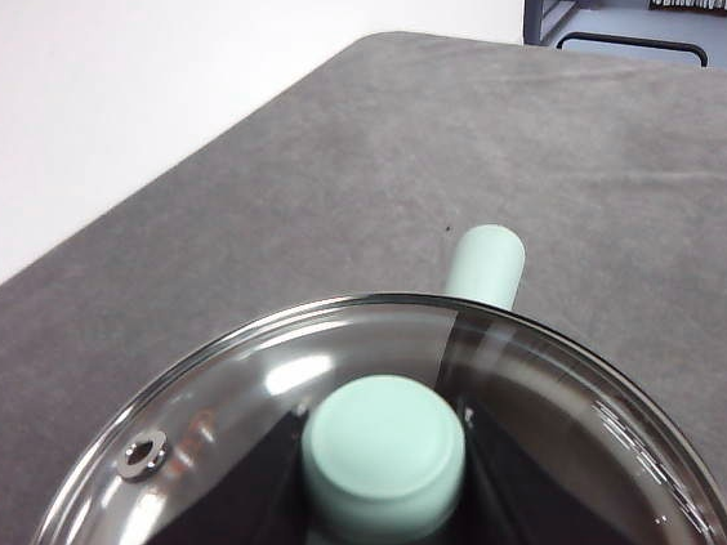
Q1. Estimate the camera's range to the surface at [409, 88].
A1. 659 millimetres from the camera.

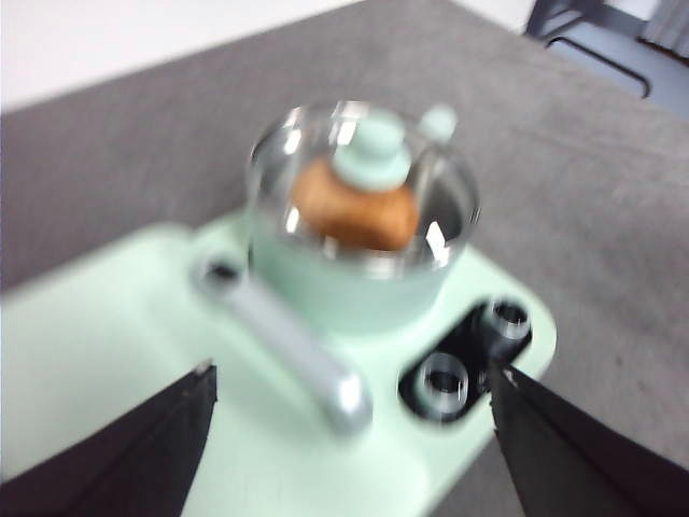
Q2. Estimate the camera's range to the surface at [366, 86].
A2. 665 millimetres from the camera.

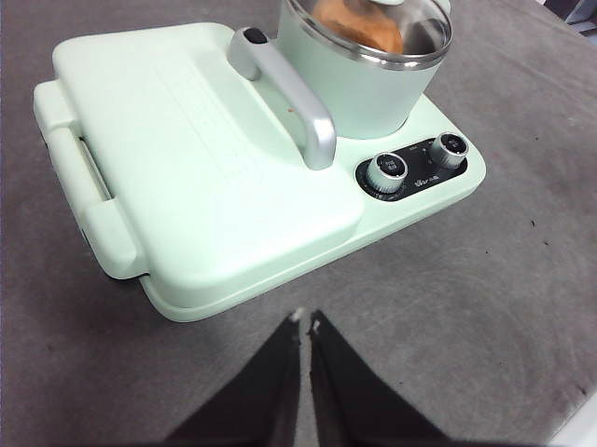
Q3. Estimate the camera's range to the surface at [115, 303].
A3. 326 millimetres from the camera.

